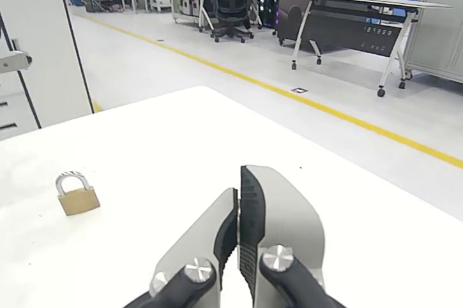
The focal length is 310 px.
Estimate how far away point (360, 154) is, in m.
1.807
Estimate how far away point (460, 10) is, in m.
2.303
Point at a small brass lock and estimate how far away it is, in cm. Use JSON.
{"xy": [77, 194], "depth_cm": 40.7}
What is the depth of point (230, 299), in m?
0.299
